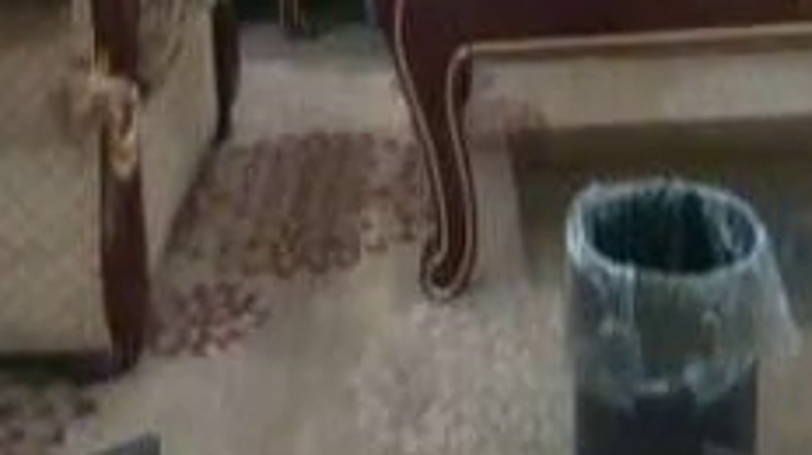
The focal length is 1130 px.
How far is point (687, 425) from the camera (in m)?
1.223
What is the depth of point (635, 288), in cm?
121.0
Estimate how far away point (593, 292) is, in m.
1.236
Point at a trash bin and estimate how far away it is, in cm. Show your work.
Location: (677, 309)
Edge pixels: (572, 365), (757, 365)
Span in the image = 757 - 572 = 185 px
Real span ≈ 19.9 cm
Distance = focal length * real span / span in the image = 1130 * 19.9 / 185 = 121.6 cm
